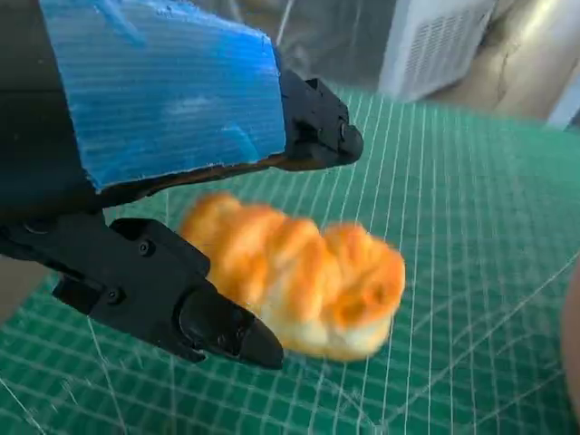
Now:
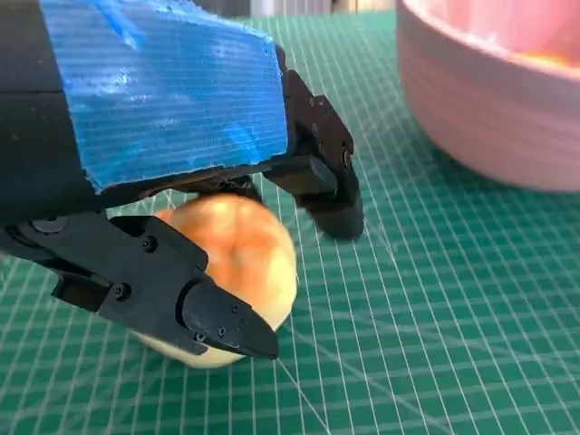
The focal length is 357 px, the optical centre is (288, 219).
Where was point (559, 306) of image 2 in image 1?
out of view
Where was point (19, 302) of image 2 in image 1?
out of view
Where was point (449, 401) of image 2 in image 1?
out of view
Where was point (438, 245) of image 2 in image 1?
out of view
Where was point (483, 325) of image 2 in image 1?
out of view
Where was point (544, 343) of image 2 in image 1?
out of view
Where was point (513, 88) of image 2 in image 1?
out of view
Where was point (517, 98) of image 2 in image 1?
out of view
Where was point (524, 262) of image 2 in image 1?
out of view
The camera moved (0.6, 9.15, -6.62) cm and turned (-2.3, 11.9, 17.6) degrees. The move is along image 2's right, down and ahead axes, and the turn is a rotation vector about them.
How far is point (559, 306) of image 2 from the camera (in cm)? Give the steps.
Match in image 1: out of view, so can't triangulate
Depth ~ 16.5 cm
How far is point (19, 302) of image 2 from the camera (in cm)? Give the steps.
Match in image 1: out of view, so can't triangulate
Depth ~ 17.0 cm
